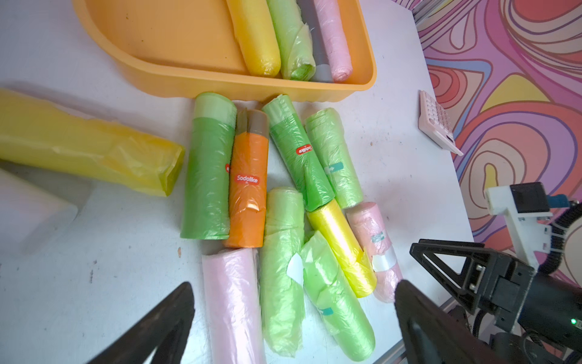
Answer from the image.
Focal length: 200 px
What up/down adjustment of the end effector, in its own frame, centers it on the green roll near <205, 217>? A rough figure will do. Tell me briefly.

The gripper should go 31 millimeters down.

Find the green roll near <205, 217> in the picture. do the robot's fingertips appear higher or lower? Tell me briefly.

In the picture, the robot's fingertips appear lower than the green roll near <205, 217>.

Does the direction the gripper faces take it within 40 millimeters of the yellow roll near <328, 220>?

nope

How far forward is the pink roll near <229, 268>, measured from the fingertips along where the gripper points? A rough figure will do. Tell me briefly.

About 73 millimeters, forward only.

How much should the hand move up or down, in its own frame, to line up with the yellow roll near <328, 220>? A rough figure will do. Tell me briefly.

It's 78 millimeters down in the gripper's frame.

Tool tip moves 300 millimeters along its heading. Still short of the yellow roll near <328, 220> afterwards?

nope

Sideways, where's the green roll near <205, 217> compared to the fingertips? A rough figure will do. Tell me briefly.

Something like 83 millimeters to the left.

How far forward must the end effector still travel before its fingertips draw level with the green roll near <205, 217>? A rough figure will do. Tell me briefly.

Still 96 millimeters.

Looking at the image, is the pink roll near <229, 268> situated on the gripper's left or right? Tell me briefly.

It's left for the pink roll near <229, 268>.

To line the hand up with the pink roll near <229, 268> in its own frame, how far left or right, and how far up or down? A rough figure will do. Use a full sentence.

The gripper should go 59 millimeters to the left and 69 millimeters down.

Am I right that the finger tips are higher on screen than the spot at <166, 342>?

Yep.

